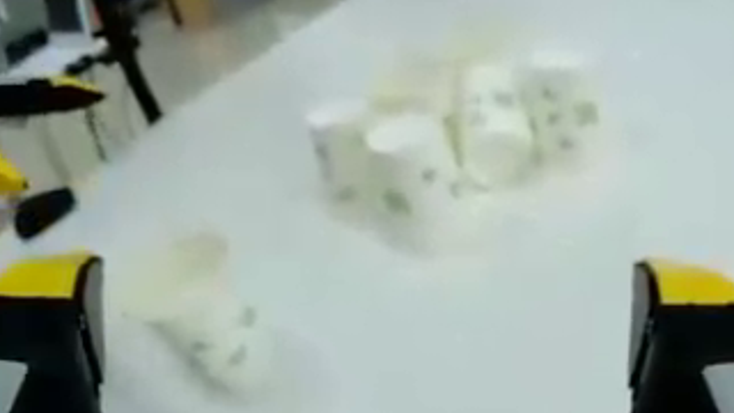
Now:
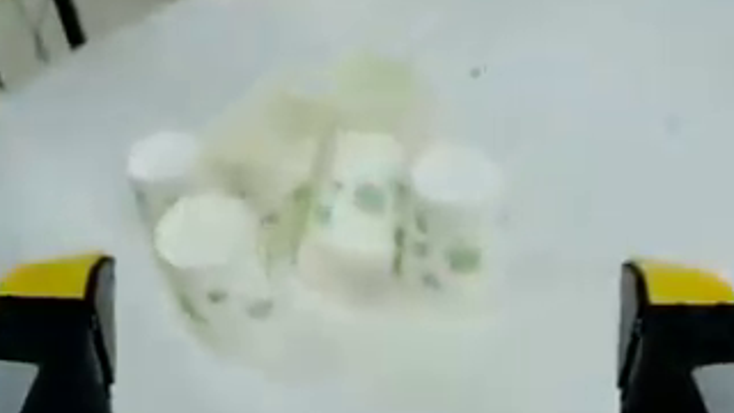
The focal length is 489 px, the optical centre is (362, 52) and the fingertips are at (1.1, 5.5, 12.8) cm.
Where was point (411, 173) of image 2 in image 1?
[529, 61]
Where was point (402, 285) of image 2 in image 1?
[542, 161]
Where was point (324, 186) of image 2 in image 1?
[467, 106]
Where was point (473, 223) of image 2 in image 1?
[585, 81]
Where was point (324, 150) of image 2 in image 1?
[457, 86]
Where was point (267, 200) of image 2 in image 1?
[435, 114]
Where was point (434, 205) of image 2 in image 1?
[556, 72]
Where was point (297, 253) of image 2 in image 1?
[462, 154]
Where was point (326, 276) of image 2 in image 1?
[489, 163]
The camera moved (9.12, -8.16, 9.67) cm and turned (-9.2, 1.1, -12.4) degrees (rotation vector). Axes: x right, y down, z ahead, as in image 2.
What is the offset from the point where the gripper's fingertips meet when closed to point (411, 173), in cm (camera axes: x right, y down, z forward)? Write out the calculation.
Match in image 1: (529, 61)
Lens distortion: small
With the camera's turn undone = (529, 61) rotated by (9.2, -1.1, 12.4) degrees = (522, 18)
Disparity in y = 18 - 173 = -155 px
Pixels from centre = 18 - 52 = -34 px
Depth = (focal length * move down - pixels from centre * move ahead) / disparity = (489 * (-8.16) - (-34) * 9.67) / (-155) = (-3990.24 - (-328.78)) / (-155) = -3661.46 / (-155) = 23.6 cm
Right of the camera ~ 2.4 cm
Down from the camera ~ 6.0 cm
Offset = (right, down, depth) - fingertips = (2.4, 6.0, 23.6) - (1.1, 5.5, 12.8) = (1.3, 0.5, 10.8) cm
If I closed now, would that point be between the fingertips? no
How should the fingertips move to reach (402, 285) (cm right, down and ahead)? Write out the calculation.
Match in image 1: (542, 161)
Lens distortion: large, but it has little effect on this depth
With the camera's turn undone = (542, 161) rotated by (9.2, -1.1, 12.4) degrees = (508, 114)
Disparity in y = 114 - 285 = -171 px
Pixels from centre = 114 - 52 = 62 px
Depth = (focal length * move down - pixels from centre * move ahead) / disparity = (489 * (-8.16) - 62 * 9.67) / (-171) = (-3990.24 - 599.54) / (-171) = -4589.78 / (-171) = 26.8 cm
Right of the camera ~ 2.4 cm
Down from the camera ~ 14.0 cm
Offset = (right, down, depth) - fingertips = (2.4, 14.0, 26.8) - (1.1, 5.5, 12.8) = (1.3, 8.5, 14.0) cm
If I closed now, would that point be between the fingertips? no
